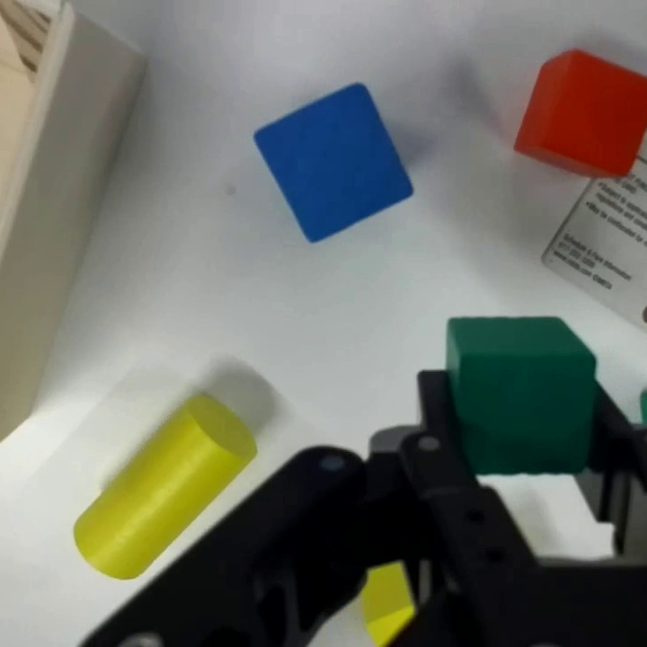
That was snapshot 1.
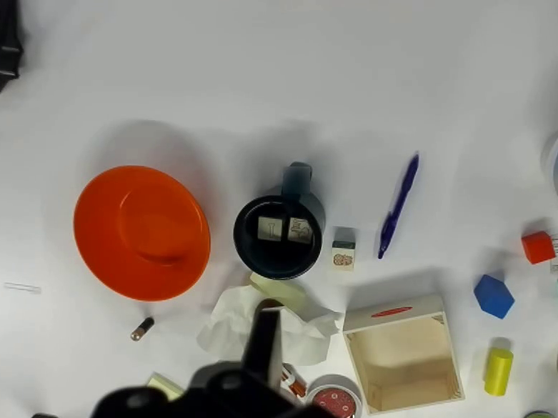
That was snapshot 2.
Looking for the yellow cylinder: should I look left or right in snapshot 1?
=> left
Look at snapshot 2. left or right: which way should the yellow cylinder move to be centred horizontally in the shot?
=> left
